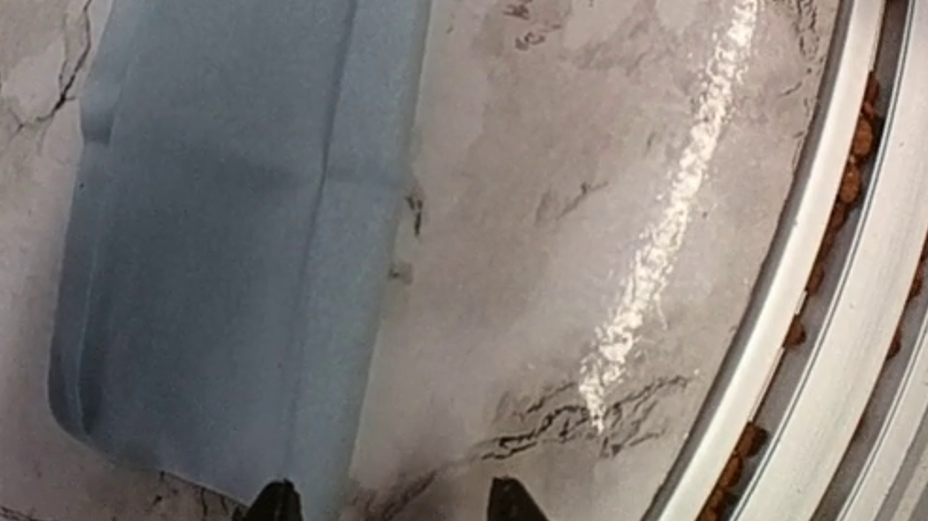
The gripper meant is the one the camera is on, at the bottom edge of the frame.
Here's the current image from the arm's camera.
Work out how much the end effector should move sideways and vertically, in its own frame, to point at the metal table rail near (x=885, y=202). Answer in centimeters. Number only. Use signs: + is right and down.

+11.1, -3.5

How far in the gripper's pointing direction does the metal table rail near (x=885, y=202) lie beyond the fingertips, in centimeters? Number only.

3.9

